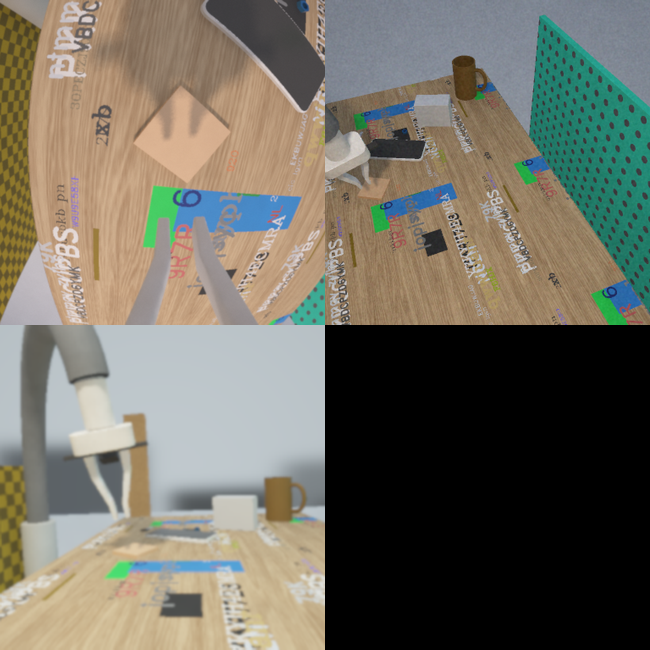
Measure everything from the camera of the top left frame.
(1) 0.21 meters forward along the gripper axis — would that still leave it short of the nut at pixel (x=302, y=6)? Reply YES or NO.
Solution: NO
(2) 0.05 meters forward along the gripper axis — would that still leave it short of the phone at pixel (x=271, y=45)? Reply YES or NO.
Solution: YES
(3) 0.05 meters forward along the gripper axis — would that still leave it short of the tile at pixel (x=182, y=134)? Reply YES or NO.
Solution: YES
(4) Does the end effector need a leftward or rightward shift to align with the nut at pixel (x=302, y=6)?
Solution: right
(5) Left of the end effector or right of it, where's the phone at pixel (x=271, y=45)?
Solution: right
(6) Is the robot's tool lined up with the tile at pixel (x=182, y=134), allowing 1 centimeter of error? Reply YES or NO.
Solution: NO
